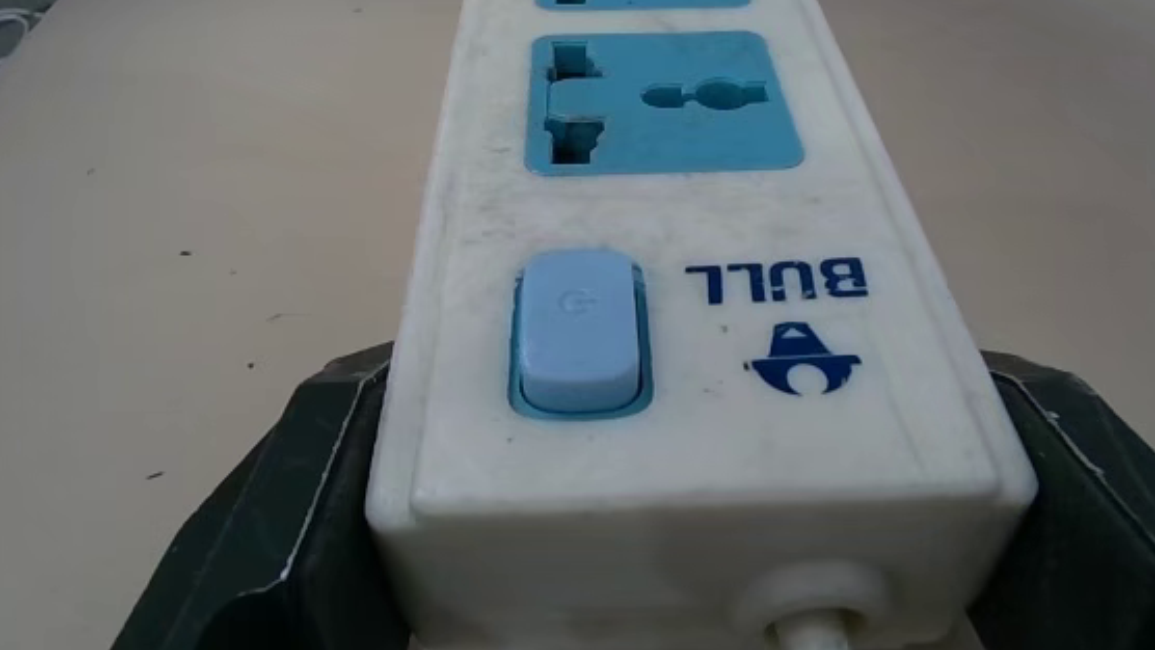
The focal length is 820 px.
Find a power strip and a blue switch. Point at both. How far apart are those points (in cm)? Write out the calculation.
Power strip: at (694, 414), depth ≈ 6.9 cm
Blue switch: at (576, 335), depth ≈ 7.0 cm
Offset across the image ≈ 1.2 cm
Depth offset = 7.0 − 6.9 = 0.1 cm
Straight-line distance = √(offset across the image² + depth offset²) = √(1.2² + 0.1²) = 1.2 cm
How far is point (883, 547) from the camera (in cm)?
6.8
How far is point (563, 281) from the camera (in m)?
0.074
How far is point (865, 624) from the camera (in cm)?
7.5
